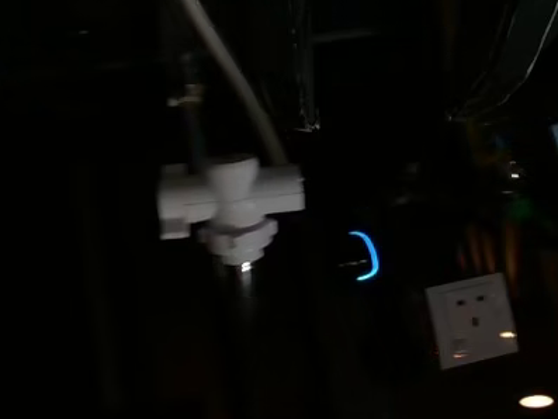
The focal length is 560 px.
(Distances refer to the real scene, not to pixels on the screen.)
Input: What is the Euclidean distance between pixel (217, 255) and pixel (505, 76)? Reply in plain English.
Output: Around 24.1 cm.
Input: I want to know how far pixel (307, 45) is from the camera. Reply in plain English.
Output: Roughly 7.9 cm.
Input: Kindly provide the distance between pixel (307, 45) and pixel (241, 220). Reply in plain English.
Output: ~22.4 cm
